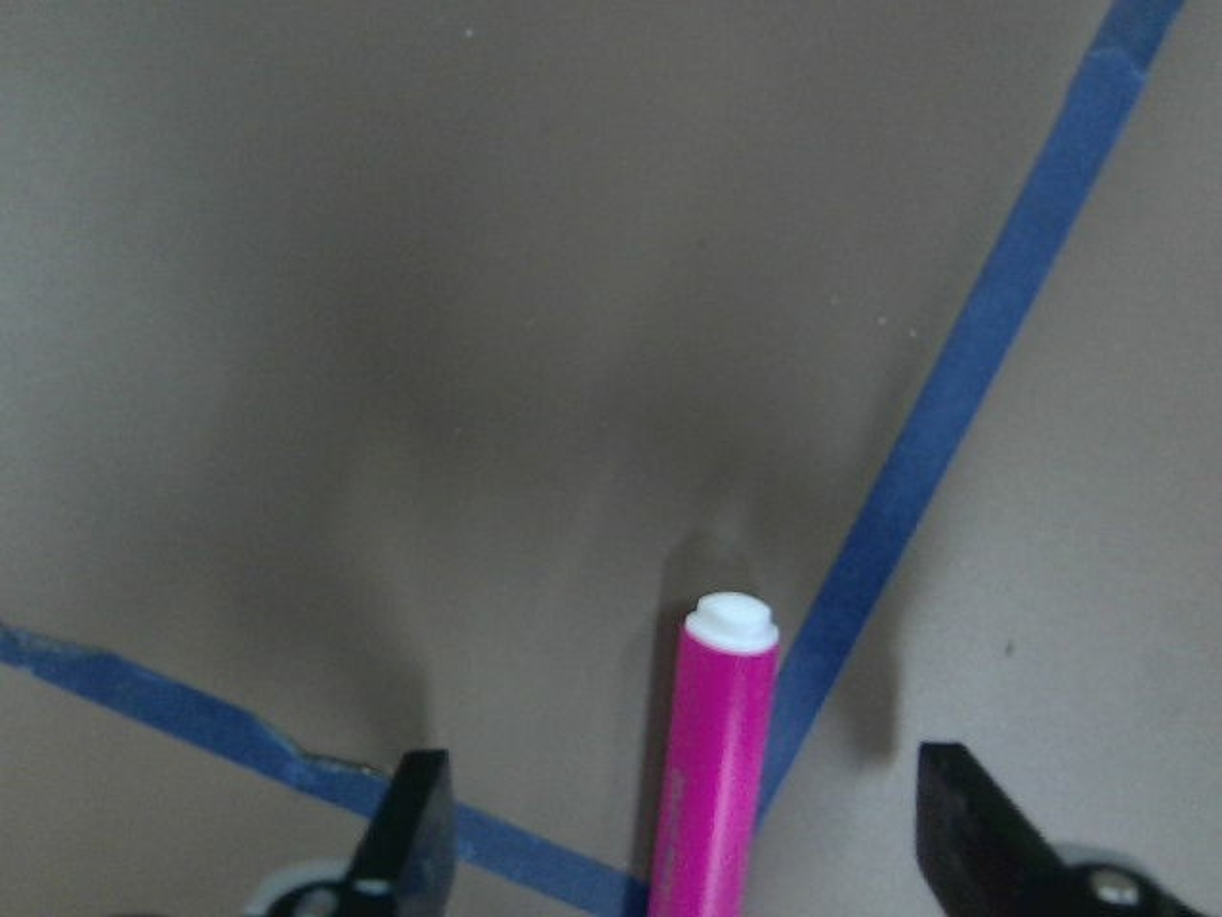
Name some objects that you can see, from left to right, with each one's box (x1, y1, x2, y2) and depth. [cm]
- blue tape: [0, 625, 647, 917]; 15.6 cm
- pink marker: [649, 592, 779, 917]; 14.3 cm
- blue tape: [760, 0, 1182, 818]; 14.0 cm

